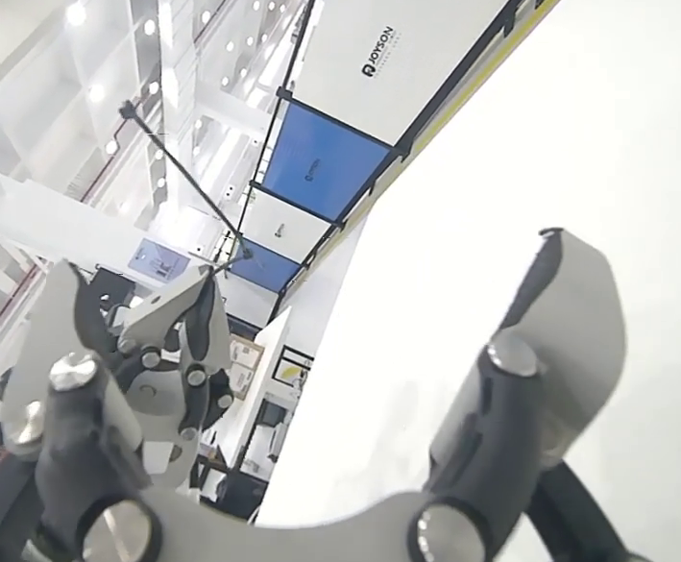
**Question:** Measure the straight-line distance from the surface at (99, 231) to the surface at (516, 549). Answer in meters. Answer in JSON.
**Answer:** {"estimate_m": 4.77}

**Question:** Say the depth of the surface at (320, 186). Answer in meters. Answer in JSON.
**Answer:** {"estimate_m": 3.74}

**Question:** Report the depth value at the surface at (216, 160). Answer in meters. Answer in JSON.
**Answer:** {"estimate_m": 5.90}

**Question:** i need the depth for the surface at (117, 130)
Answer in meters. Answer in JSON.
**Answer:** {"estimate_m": 5.52}

